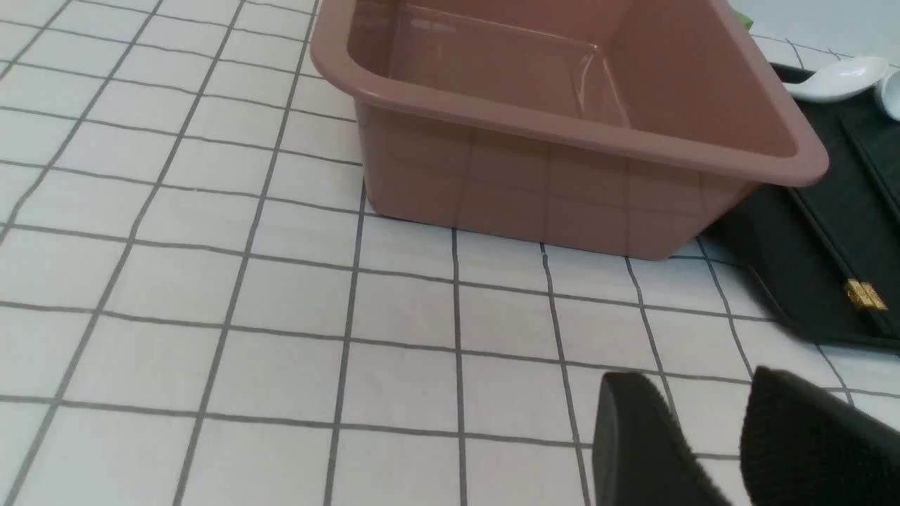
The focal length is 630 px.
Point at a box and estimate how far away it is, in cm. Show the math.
Location: (562, 190)
Opposite edges: (358, 130), (813, 130)
Apparent size = 813 - 358 = 455 px
Actual size: about 20.8 cm
Depth = focal length * actual size / apparent size = 630 * 20.8 / 455 = 28.8 cm
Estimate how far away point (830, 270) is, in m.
0.367
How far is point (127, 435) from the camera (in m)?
0.218
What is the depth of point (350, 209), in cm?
32.2
